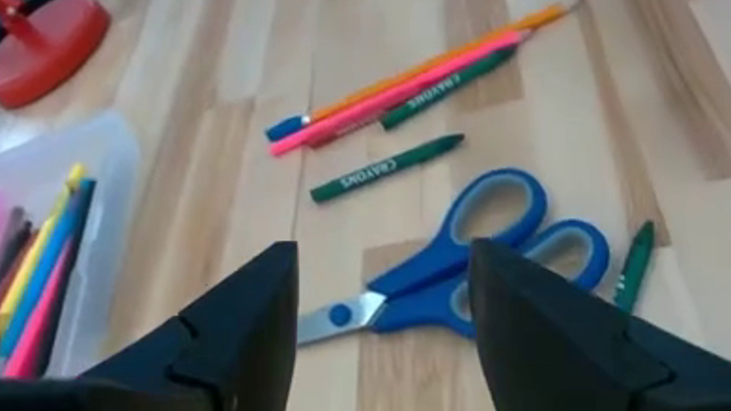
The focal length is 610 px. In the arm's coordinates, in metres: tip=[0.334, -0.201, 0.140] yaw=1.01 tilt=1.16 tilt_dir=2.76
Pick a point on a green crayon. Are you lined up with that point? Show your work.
Green crayon: pixel (382, 170)
Going straight down, the gripper lands: below the picture
Offset right in the picture ≈ -0.039 m
Offset up in the picture ≈ 0.163 m
Picture right, in the arm's axes = (cos(yaw), sin(yaw)) = (cos(1.01), sin(1.01)) = (0.532, 0.847)
Picture up, in the arm's axes = (-sin(yaw), cos(yaw)) = (-0.847, 0.532)
Move = offset right * picture right + offset up * picture up = -0.039 * (0.532, 0.847) + 0.163 * (-0.847, 0.532) = (-0.159, 0.054) m
Target = tip + move = (0.334, -0.201) + (-0.159, 0.054) = (0.175, -0.147) m
Length of the move = sqrt((-0.159)^2 + 0.054^2) = 0.168 m
Lined up (within 0.02 m)? 0.168 >= 0.02, so no
